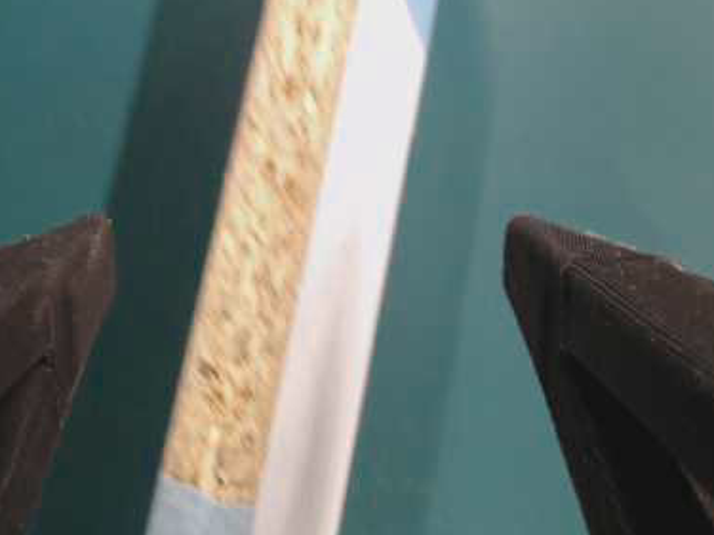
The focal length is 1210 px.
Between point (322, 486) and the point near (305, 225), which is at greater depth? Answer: point (322, 486)
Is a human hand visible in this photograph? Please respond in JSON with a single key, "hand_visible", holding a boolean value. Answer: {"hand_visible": false}
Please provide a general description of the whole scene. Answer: A long, narrow piece with a speckled tan face and a pale, smooth side runs diagonally across a plain dark teal surface. Two dark, textured gripper fingers enter from the left and right edges, one on either side of it. The piece extends beyond the top and bottom of the frame.
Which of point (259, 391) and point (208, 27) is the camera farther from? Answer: point (208, 27)
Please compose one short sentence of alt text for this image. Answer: Two dark gripper fingers are positioned on either side of a long tan and white piece on a teal surface.
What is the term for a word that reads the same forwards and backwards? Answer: A palindrome
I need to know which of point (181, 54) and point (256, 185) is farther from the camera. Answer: point (181, 54)
